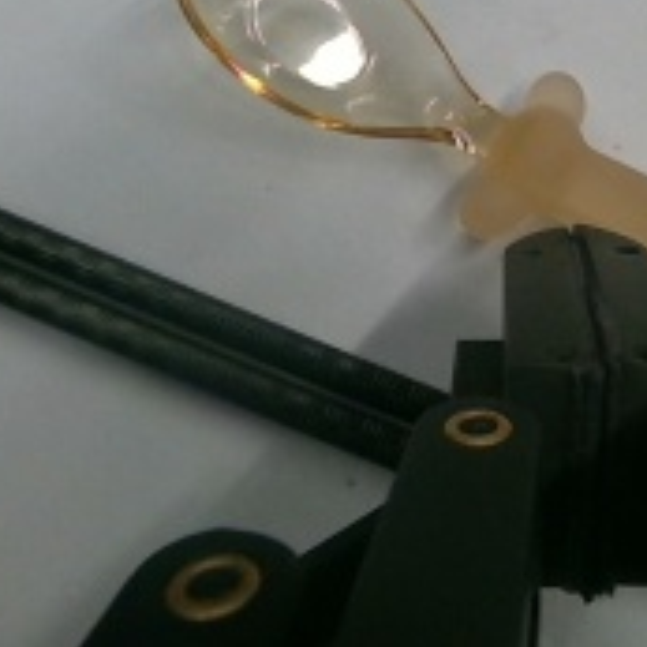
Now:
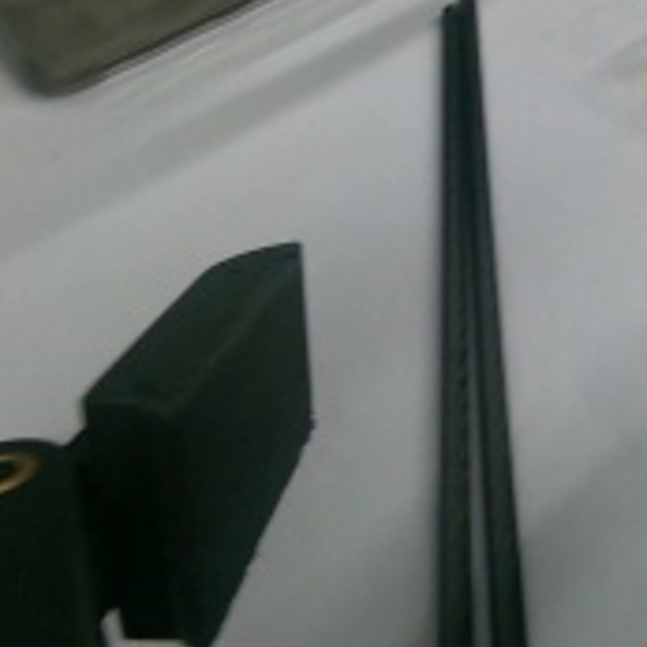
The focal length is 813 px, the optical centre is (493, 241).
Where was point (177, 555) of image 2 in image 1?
on the gripper
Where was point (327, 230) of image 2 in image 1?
out of view
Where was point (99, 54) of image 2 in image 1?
out of view
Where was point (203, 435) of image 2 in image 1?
on the gripper
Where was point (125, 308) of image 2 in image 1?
out of view
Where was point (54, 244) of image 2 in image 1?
out of view
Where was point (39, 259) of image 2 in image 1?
out of view
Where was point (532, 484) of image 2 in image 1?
out of view
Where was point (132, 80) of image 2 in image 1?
out of view
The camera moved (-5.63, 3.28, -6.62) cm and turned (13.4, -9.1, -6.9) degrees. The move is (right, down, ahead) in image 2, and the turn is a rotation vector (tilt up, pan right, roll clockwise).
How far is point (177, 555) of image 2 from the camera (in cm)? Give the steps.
In image 1: it moves with the camera, so can't triangulate
Depth ≈ 6.6 cm
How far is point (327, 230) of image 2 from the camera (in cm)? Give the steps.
In image 1: out of view, so can't triangulate
Depth ≈ 16.2 cm
